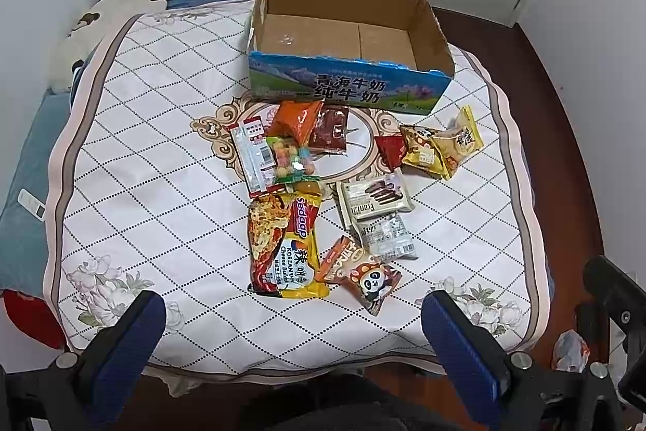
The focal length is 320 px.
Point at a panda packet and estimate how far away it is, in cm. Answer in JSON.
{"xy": [372, 287], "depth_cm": 41.1}
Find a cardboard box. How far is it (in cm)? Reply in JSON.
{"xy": [351, 42], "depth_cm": 53.8}
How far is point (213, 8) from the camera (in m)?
0.588
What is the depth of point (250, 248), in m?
0.454
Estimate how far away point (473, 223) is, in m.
0.462
